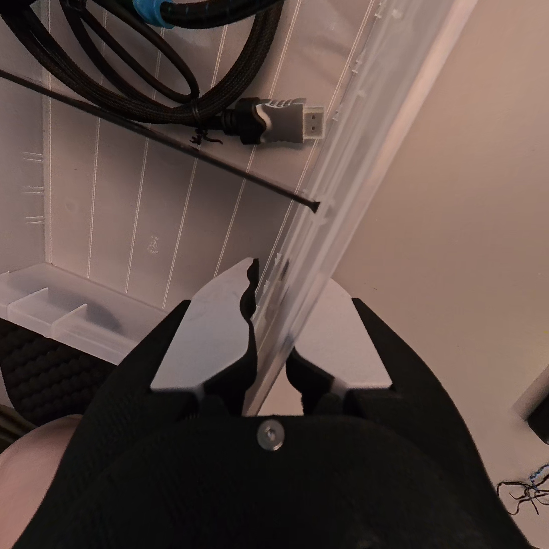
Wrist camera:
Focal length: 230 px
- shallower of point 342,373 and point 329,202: point 342,373
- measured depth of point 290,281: 10.3 cm
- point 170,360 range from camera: 7.1 cm
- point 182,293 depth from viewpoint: 18.8 cm
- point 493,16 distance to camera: 10.9 cm
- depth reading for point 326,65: 12.5 cm
